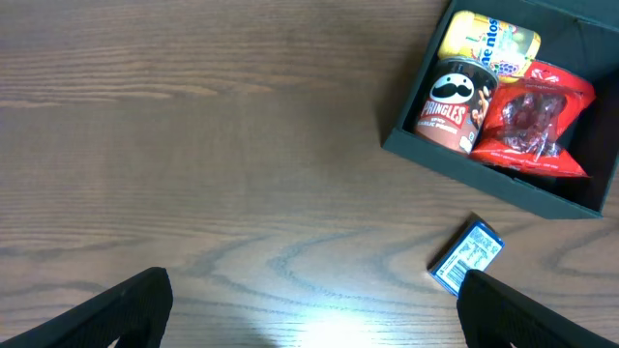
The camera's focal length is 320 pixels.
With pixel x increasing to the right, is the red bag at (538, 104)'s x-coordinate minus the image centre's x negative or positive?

positive

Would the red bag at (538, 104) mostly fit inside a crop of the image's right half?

yes

